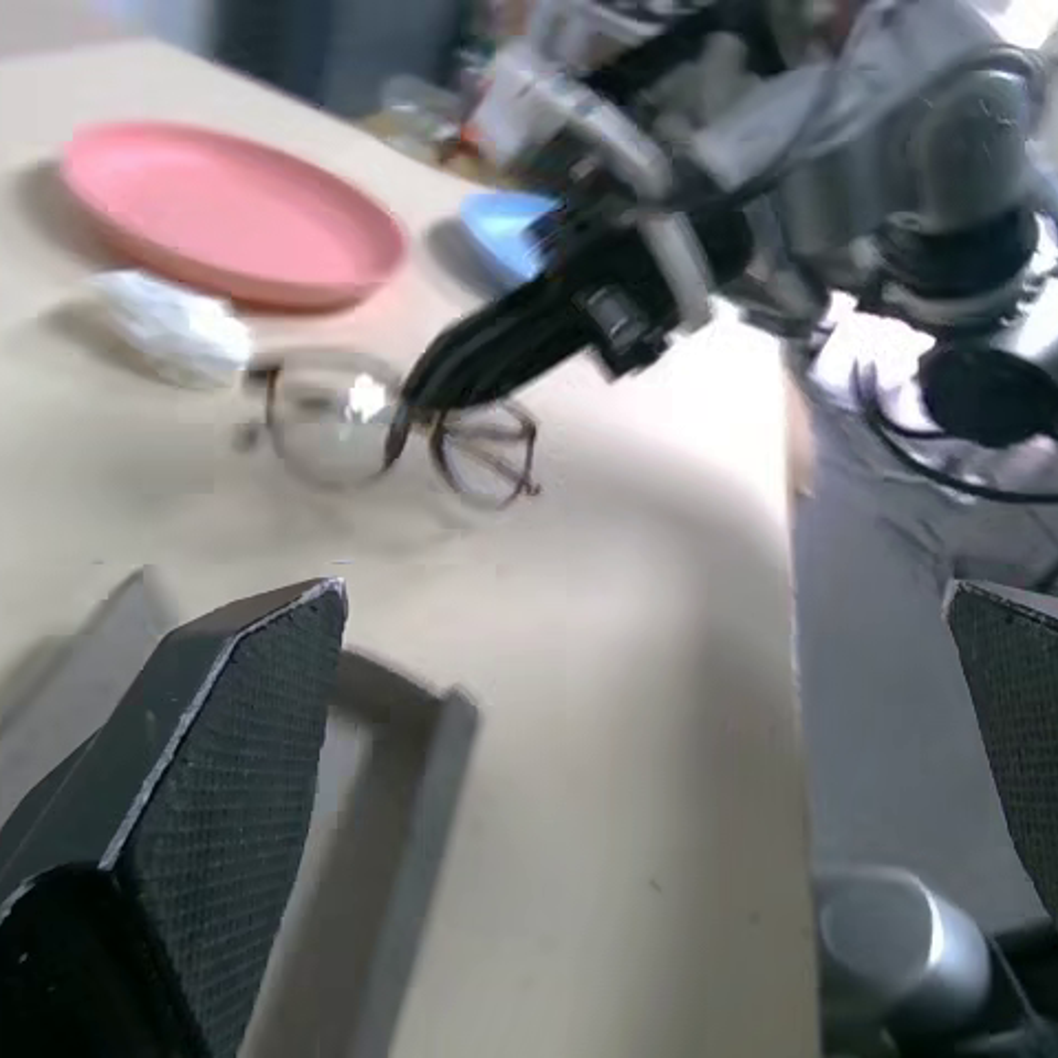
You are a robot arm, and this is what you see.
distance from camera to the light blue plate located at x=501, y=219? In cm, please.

Somewhere near 66.8 cm.

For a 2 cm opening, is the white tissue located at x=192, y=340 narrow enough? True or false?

false

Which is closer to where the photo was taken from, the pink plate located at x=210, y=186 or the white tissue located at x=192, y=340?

Looks like the white tissue.

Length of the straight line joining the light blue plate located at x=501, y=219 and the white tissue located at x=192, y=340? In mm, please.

They're about 351 mm apart.

